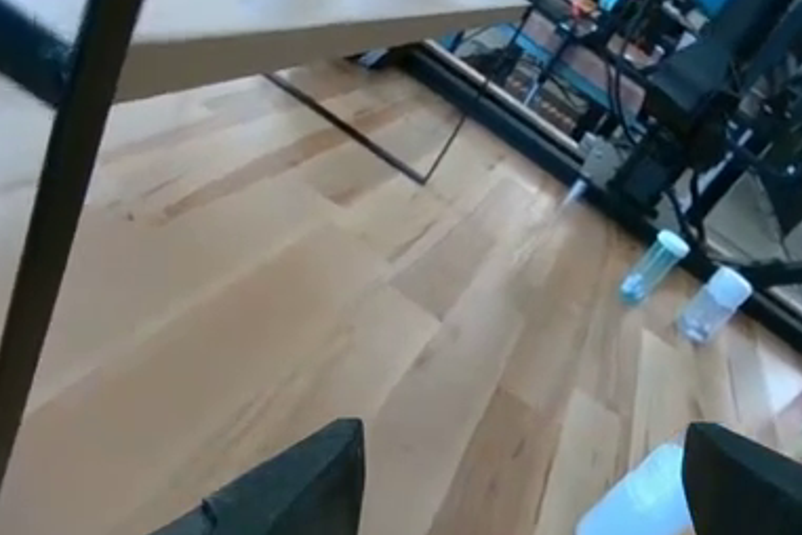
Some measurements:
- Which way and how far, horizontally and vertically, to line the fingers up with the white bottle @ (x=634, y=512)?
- Right 5.7 cm, down 11.5 cm
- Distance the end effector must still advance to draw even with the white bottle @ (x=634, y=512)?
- Around 15.3 cm
